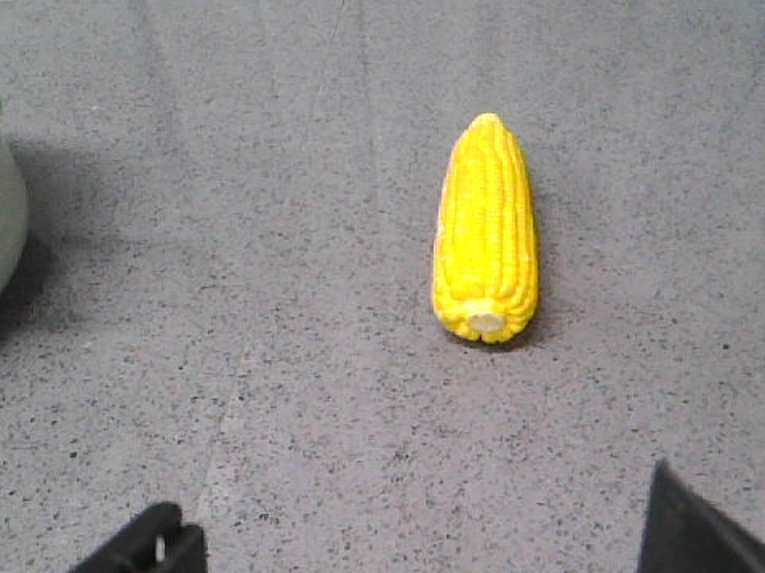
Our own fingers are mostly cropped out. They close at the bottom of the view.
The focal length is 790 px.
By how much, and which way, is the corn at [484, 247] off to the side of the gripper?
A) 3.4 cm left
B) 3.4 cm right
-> B
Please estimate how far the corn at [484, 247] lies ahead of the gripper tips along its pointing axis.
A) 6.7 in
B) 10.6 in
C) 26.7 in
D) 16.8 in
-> B
